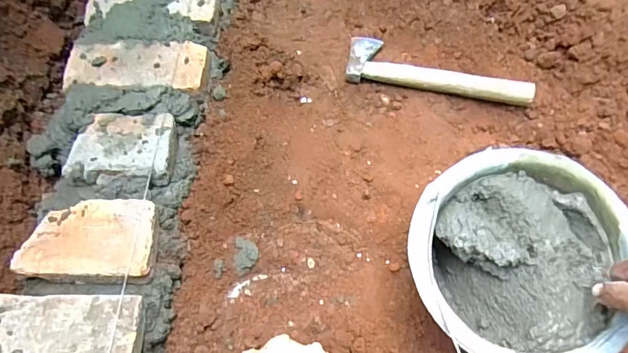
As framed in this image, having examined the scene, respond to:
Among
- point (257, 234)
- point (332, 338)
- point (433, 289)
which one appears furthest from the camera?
point (257, 234)

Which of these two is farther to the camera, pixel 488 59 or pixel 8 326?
pixel 488 59

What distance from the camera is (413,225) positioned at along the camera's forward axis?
53.5 centimetres

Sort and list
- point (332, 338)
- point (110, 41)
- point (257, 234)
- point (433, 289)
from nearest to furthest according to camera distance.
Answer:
1. point (433, 289)
2. point (332, 338)
3. point (257, 234)
4. point (110, 41)

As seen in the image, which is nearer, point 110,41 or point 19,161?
point 19,161

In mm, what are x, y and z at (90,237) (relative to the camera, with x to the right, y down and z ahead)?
(-295, 81, 602)

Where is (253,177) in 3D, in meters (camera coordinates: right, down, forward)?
(-0.091, 0.001, 0.685)

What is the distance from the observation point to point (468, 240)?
0.524m

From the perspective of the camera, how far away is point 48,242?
1.963 ft

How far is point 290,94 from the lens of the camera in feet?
2.548

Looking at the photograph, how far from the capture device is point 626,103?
0.796 meters

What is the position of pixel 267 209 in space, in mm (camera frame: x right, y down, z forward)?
(-70, 49, 683)

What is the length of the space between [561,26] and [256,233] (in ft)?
2.137

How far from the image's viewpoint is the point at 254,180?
0.685 m

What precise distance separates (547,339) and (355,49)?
551 millimetres

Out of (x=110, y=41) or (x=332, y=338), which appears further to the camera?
(x=110, y=41)

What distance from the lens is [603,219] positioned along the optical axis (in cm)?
54.0

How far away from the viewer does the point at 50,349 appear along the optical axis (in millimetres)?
536

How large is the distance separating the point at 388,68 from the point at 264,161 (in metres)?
0.280

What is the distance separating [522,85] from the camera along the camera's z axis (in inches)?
29.34

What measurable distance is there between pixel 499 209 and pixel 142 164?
493 millimetres

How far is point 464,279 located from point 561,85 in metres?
0.437

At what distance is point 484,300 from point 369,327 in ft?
0.489
